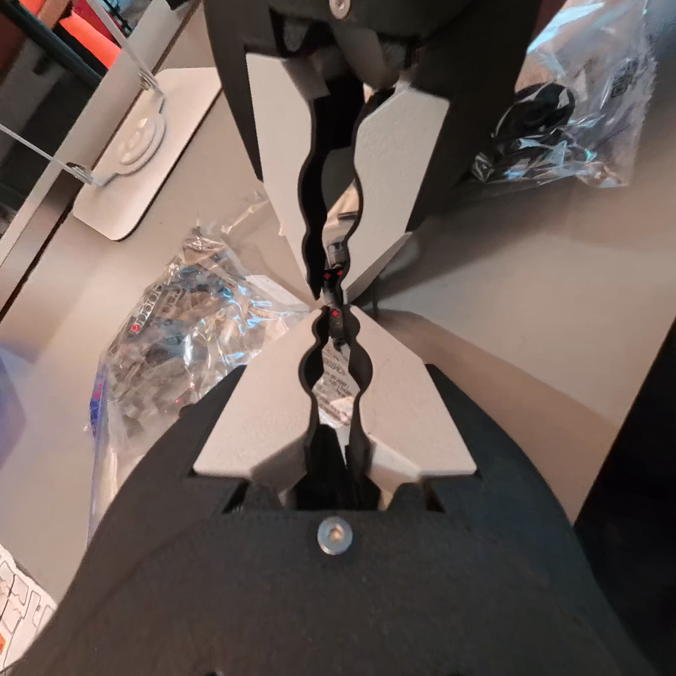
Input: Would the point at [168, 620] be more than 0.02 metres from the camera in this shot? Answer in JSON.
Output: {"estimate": true}
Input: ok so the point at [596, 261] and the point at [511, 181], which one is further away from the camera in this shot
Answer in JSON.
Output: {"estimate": "point at [511, 181]"}
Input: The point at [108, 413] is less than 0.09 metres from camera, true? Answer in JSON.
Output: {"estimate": false}
